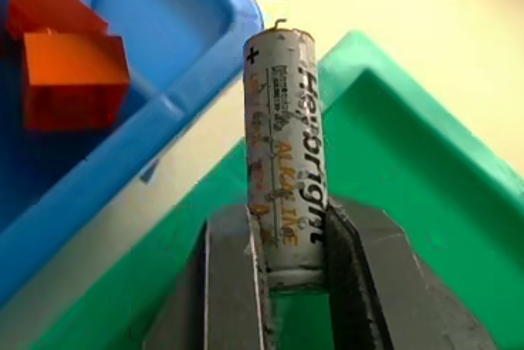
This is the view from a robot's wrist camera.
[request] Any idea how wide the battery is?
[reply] Around 14 millimetres
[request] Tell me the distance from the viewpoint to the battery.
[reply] Around 95 millimetres
